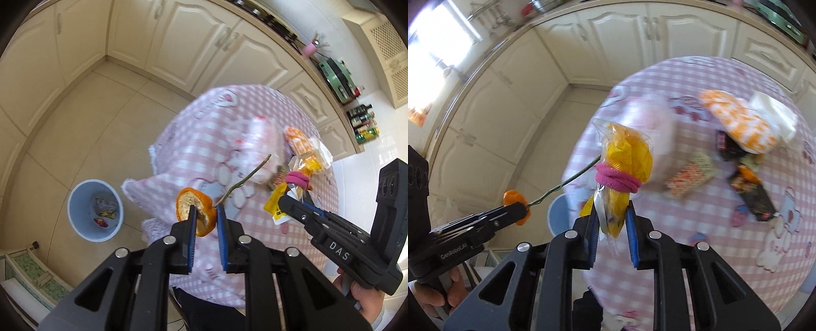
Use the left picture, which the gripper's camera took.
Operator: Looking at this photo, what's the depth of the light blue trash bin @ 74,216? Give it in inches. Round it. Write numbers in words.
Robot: Eighteen inches
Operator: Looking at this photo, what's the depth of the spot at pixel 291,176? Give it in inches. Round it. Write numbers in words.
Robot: Six inches
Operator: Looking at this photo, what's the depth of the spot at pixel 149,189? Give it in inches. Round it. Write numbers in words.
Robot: Eleven inches
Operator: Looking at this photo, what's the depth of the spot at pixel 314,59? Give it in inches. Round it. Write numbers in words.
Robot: Thirty-one inches
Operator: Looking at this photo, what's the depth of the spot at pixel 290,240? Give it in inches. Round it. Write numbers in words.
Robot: Ten inches
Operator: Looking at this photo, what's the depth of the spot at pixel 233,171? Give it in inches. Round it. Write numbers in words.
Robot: Nine inches
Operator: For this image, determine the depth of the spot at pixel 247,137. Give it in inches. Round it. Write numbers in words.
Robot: Nine inches
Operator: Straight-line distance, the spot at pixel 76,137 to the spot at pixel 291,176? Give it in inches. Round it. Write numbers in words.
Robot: Forty-one inches
